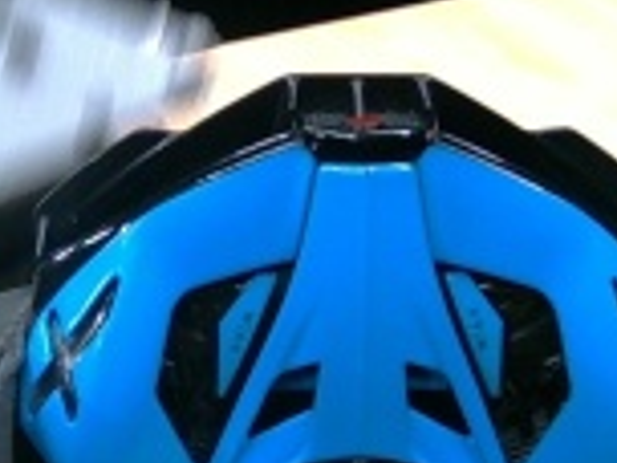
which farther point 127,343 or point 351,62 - point 351,62
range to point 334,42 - 21.4 inches
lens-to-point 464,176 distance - 2.9 inches
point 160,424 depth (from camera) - 2.9 inches
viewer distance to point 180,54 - 5.3 inches
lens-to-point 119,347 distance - 2.9 inches
